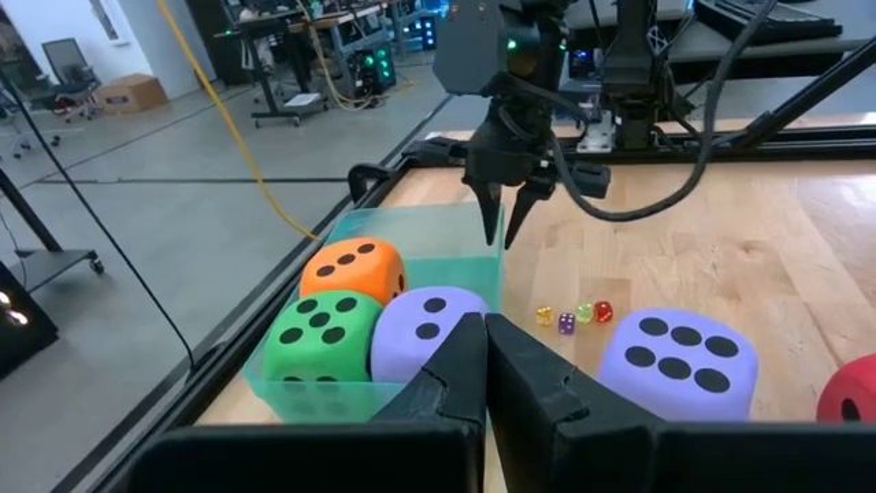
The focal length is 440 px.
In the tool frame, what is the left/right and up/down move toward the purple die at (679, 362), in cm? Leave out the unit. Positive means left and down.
-12.7, 9.2
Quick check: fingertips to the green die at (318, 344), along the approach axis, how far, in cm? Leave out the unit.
17.1
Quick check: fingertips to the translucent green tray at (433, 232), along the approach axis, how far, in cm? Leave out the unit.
41.6
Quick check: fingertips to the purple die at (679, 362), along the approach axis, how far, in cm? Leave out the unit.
12.1
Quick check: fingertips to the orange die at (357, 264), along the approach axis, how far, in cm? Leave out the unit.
25.8
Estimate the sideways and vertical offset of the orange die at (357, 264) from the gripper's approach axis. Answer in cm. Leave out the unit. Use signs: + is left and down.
8.3, 8.6
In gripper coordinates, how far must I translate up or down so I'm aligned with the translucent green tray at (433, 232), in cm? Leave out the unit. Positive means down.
10.6
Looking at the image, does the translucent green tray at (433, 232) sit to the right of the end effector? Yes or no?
no
